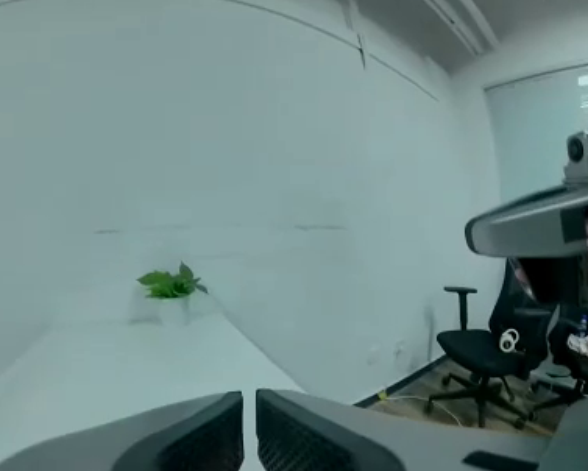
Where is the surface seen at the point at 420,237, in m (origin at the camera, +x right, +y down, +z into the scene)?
(0.812, -0.005, 1.494)

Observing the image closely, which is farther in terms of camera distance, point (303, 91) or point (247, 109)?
point (303, 91)

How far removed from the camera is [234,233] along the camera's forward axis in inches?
33.06

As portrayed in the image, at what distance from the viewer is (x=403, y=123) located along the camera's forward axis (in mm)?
1468

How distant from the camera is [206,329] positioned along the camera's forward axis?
0.60 m

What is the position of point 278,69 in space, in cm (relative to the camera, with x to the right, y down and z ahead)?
(-4.0, -75.0, 99.0)

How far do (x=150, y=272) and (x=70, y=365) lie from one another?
394 mm

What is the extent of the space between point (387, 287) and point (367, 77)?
3.995 ft

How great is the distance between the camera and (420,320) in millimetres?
1523

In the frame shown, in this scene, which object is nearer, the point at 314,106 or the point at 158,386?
the point at 158,386

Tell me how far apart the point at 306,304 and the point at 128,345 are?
2.374ft

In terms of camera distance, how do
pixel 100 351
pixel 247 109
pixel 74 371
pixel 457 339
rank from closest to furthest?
1. pixel 74 371
2. pixel 100 351
3. pixel 247 109
4. pixel 457 339

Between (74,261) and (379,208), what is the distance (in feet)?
4.50

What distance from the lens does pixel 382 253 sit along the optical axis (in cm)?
127.9

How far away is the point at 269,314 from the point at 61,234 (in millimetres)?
806

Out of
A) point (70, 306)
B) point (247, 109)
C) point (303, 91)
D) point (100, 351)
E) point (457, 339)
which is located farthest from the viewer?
point (457, 339)

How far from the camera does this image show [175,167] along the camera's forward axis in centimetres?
73.7

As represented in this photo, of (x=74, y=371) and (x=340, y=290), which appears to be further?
(x=340, y=290)

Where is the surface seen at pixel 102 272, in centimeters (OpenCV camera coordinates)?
(-60.4, 9.6, 58.3)

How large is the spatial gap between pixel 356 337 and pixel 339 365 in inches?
6.79

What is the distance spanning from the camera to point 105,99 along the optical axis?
0.61 metres

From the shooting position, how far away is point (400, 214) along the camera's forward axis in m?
1.38

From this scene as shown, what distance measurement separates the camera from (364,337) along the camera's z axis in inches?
47.41
